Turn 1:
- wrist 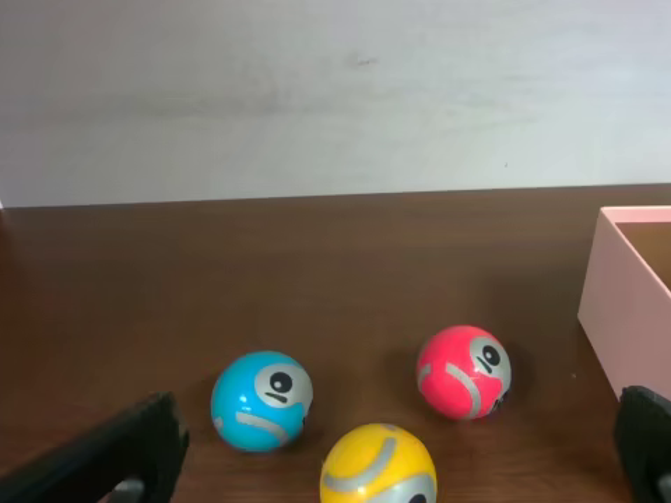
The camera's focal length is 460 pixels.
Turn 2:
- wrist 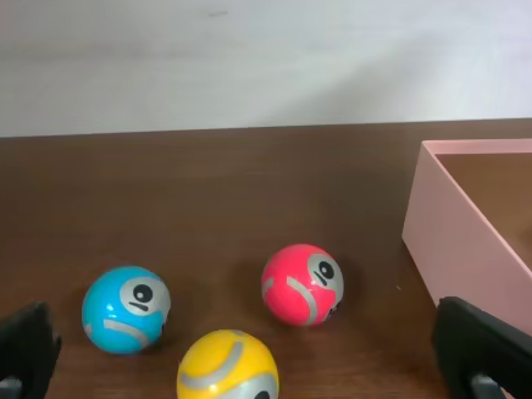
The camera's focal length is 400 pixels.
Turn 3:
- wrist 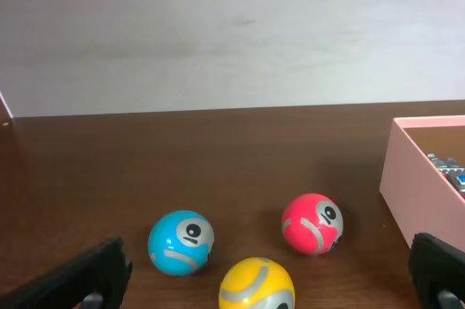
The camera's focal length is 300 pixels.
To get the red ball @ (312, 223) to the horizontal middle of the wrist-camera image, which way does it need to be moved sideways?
left

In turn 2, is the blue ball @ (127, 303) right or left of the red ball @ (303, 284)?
left

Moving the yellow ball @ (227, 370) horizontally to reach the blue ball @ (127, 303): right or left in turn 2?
left

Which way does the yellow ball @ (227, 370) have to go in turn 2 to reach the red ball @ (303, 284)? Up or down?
up

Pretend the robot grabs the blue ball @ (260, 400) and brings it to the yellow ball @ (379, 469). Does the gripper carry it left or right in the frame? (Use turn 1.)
right

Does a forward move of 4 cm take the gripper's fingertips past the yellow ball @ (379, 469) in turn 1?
Nope

